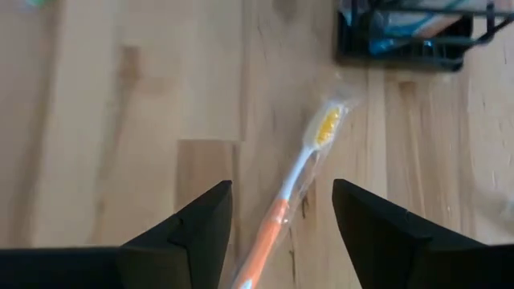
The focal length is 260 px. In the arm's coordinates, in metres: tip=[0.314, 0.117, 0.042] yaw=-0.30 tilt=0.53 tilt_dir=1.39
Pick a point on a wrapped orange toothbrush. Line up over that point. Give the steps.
Wrapped orange toothbrush: at (299, 173)
Going straight down, the gripper lands at: (285, 188)
Gap right in the picture: about 0.009 m
Gap up in the picture: about 0.009 m
Picture right, in the arm's axes = (cos(yaw), sin(yaw)) = (cos(-0.30), sin(-0.30)) = (0.955, -0.296)
Picture up, in the arm's axes = (-sin(yaw), cos(yaw)) = (0.296, 0.955)
Move = gap right * picture right + gap up * picture up = 0.009 * (0.955, -0.296) + 0.009 * (0.296, 0.955) = (0.011, 0.006) m
Goal = tip + move = (0.314, 0.117) + (0.011, 0.006) = (0.325, 0.123) m
Length of the move = sqrt(0.011^2 + 0.006^2) = 0.013 m
Lined up to begin with (within 0.02 m)? 0.013 < 0.02, so yes
